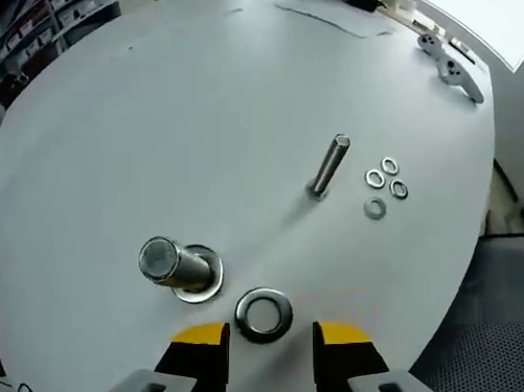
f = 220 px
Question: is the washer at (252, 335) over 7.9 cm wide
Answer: nope

